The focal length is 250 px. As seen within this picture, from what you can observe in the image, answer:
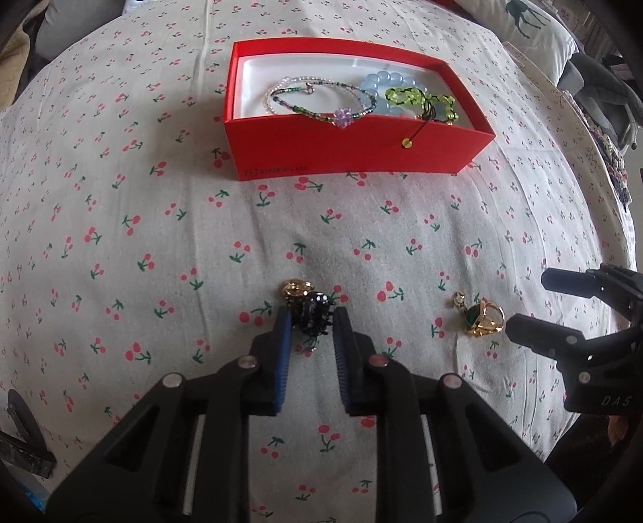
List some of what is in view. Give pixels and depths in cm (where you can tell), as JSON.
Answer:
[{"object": "small earring", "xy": [458, 300], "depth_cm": 14.3}, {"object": "box", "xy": [354, 150], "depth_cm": 14.0}, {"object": "gold ring", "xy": [297, 287]}, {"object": "thin beaded bracelet", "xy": [318, 100]}, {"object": "knotted cord bracelet", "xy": [418, 98]}, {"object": "tablecloth", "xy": [121, 241], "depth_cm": 12.4}]

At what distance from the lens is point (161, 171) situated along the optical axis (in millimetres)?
141

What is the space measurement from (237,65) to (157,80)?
0.116 m

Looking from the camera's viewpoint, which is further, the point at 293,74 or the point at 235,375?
the point at 293,74

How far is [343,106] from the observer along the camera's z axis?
13.6cm

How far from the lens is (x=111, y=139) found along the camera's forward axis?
14.4 centimetres

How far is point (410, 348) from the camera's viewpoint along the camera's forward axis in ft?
0.427

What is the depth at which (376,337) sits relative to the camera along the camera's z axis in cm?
13.1

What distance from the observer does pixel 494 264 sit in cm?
15.2

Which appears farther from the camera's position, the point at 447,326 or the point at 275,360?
the point at 447,326

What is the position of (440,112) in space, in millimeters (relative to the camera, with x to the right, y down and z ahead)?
(91, -98, 136)

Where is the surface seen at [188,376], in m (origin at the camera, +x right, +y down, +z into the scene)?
(-0.067, 0.067, 0.111)

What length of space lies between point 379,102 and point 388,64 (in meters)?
0.059

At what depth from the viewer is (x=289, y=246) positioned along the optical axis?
0.469 feet

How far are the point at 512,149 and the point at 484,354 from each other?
0.235 m

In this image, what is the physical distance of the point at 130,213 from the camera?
0.130 metres

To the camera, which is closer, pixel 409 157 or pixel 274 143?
pixel 274 143

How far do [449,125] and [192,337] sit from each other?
193mm
